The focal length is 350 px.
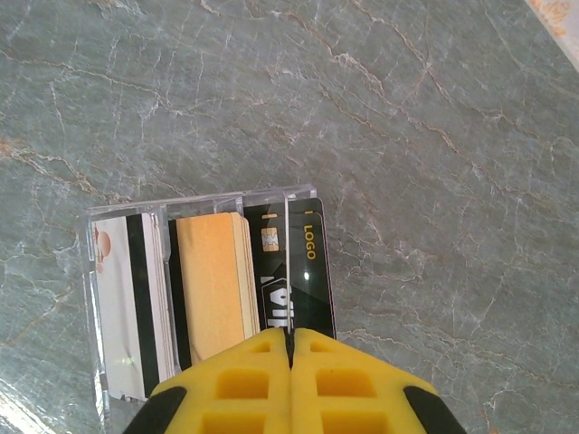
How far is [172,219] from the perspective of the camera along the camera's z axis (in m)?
0.17

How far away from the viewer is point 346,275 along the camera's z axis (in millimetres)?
229

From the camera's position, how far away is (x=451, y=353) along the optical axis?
0.24 metres

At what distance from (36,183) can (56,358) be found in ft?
0.31

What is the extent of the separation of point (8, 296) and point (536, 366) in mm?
348

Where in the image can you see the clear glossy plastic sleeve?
(93,298)

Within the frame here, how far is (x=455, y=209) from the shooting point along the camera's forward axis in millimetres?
251

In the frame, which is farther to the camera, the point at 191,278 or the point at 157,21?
the point at 157,21

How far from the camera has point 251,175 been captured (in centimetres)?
21.6

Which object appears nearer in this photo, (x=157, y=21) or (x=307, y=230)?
(x=307, y=230)

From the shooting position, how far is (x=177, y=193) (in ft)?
0.67

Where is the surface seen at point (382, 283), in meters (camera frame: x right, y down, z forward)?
(0.059, 0.046, 0.235)

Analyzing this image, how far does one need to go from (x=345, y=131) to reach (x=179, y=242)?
0.431ft

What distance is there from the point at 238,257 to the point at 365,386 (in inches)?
3.71

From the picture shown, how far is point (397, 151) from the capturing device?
0.792ft

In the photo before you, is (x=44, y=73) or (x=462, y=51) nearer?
(x=44, y=73)

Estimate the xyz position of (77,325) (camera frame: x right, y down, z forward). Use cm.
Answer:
(-11.7, 6.0, 19.0)

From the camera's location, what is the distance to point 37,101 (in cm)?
18.9
